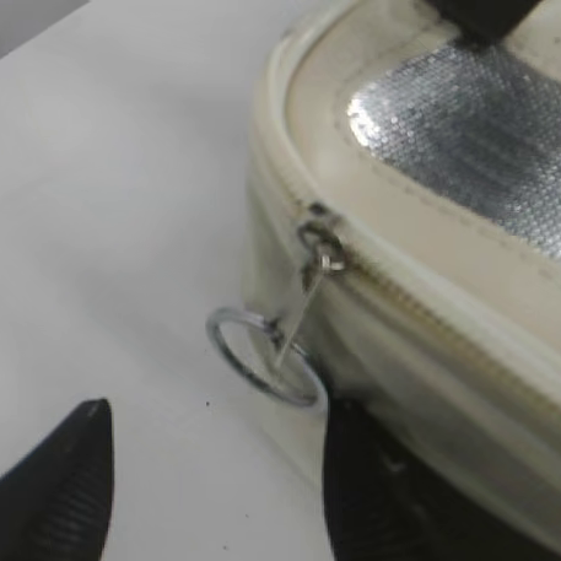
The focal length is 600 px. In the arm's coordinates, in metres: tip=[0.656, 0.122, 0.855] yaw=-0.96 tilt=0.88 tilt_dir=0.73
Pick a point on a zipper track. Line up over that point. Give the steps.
Zipper track: pixel (437, 328)
Where the gripper would land: (252, 516)
Error right in the picture ≈ 0.035 m
Error up in the picture ≈ 0.008 m
Picture right, in the arm's axes = (cos(yaw), sin(yaw)) = (cos(-0.96), sin(-0.96)) = (0.574, -0.819)
Picture up, in the arm's axes = (-sin(yaw), cos(yaw)) = (0.819, 0.574)
Move = error right × picture right + error up × picture up = 0.035 × (0.574, -0.819) + 0.008 × (0.819, 0.574) = (0.027, -0.024) m
Goal = tip + move = (0.656, 0.122) + (0.027, -0.024) = (0.683, 0.098) m
Distance to move = √(0.027² + (-0.024)²) = 0.036 m
Lined up to begin with (within 0.02 m)? 0.036 ≥ 0.02, so no
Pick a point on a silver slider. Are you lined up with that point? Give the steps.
Silver slider: pixel (318, 246)
Where the gripper would land: (252, 516)
Error right in the picture ≈ 0.020 m
Error up in the picture ≈ 0.023 m
Picture right, in the arm's axes = (cos(yaw), sin(yaw)) = (cos(-0.96), sin(-0.96)) = (0.574, -0.819)
Picture up, in the arm's axes = (-sin(yaw), cos(yaw)) = (0.819, 0.574)
Move = error right × picture right + error up × picture up = 0.020 × (0.574, -0.819) + 0.023 × (0.819, 0.574) = (0.030, -0.003) m
Goal = tip + move = (0.656, 0.122) + (0.030, -0.003) = (0.686, 0.119) m
Distance to move = √(0.030² + (-0.003)²) = 0.030 m
Lined up (within 0.02 m)? 0.030 ≥ 0.02, so no
